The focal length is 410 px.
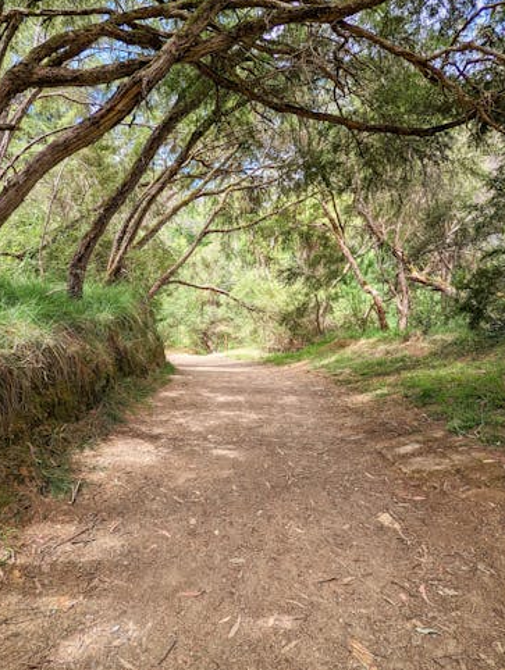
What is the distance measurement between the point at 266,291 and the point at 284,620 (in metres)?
16.2

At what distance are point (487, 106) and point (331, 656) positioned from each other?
4.24 m

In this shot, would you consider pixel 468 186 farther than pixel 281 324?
No

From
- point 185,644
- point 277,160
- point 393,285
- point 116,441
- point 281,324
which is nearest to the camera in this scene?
point 185,644

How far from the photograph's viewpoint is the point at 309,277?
13409mm

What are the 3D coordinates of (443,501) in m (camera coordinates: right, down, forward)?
(1.27, 1.09, 2.84)

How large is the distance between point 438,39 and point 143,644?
5601 millimetres

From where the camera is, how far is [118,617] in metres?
1.91

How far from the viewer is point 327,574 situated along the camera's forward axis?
221 centimetres

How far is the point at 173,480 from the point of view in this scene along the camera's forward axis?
3289mm

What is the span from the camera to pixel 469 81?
363cm

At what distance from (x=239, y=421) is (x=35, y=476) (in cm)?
252

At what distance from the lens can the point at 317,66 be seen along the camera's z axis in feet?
11.0

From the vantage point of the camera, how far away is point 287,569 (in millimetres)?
2259

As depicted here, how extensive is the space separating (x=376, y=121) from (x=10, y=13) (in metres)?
3.77

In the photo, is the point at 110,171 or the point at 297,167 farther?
the point at 110,171

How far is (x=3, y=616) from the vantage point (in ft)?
6.12

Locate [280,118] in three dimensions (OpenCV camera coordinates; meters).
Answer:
(0.42, -3.30, 5.99)

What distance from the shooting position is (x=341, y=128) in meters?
5.11

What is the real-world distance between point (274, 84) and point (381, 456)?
4.18m

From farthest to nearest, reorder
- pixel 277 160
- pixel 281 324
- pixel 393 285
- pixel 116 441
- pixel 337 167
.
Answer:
pixel 281 324 > pixel 393 285 > pixel 277 160 > pixel 337 167 > pixel 116 441

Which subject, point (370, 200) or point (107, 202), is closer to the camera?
point (107, 202)

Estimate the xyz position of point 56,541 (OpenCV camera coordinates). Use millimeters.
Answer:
(-1116, 1160, 2387)
